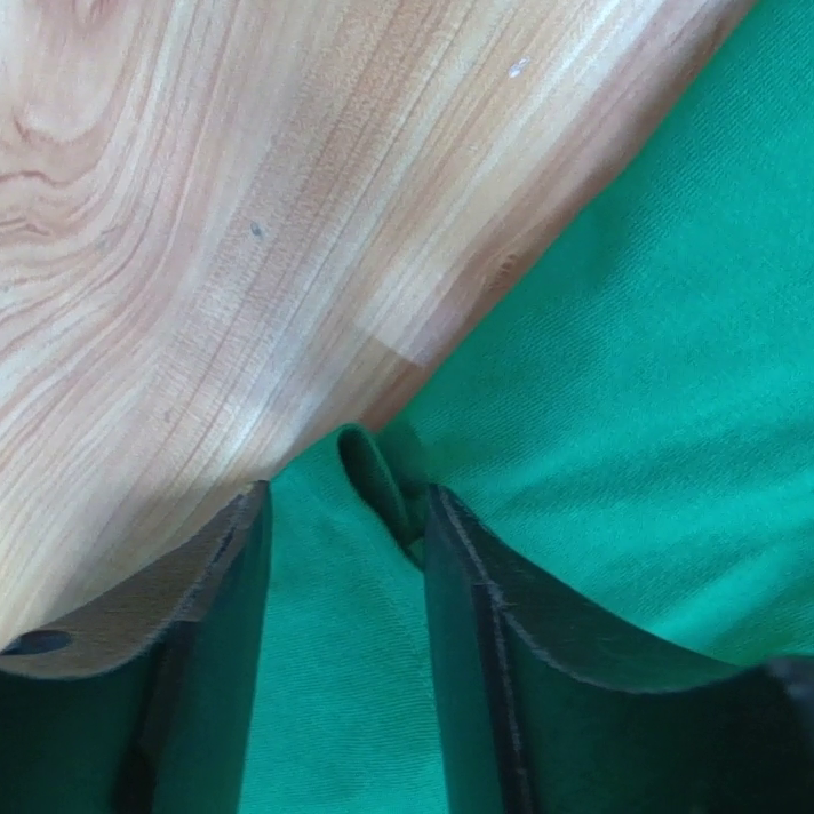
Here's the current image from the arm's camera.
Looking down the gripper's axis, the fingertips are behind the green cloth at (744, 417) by 0.7 centimeters.
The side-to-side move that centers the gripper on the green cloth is 7.4 centimeters right.
